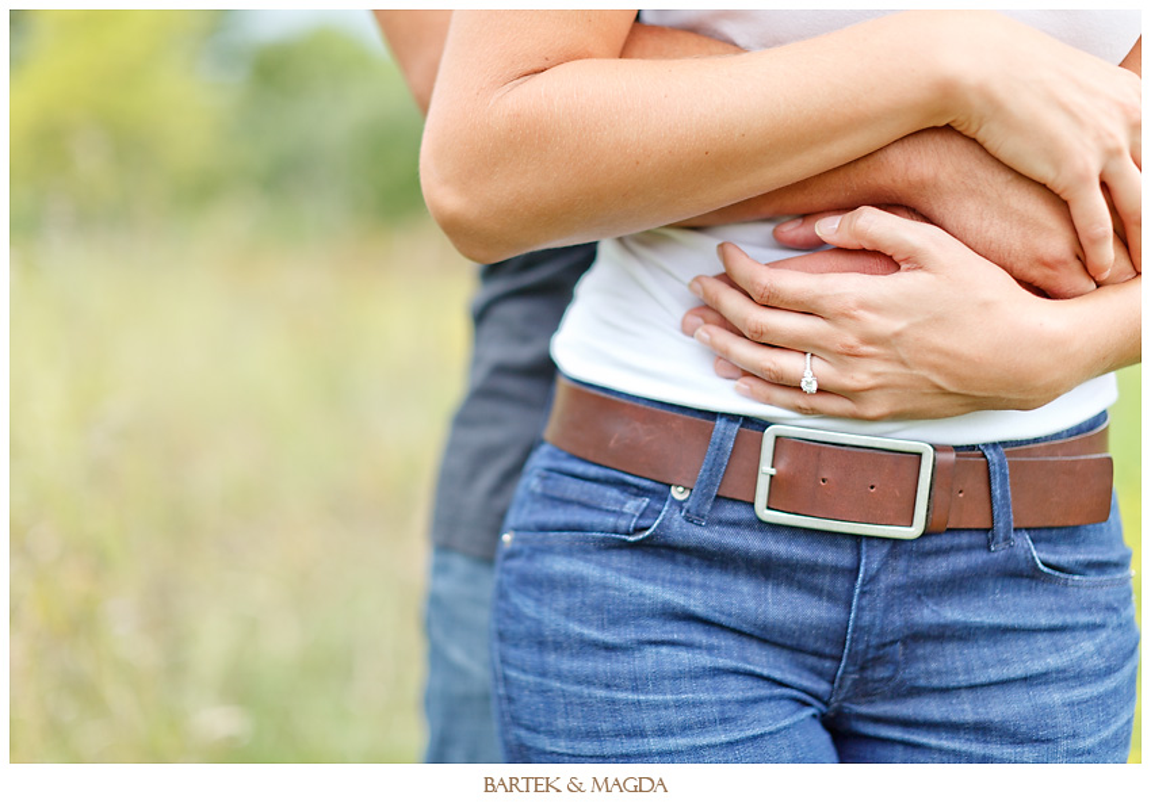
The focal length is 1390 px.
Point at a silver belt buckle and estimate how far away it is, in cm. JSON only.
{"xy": [834, 523], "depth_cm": 70.8}
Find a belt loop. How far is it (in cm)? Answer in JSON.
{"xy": [712, 467], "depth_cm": 71.6}
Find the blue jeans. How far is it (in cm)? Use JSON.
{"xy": [796, 633], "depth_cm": 71.7}
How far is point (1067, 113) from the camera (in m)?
0.675
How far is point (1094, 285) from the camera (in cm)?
71.7
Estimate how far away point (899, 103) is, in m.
0.670
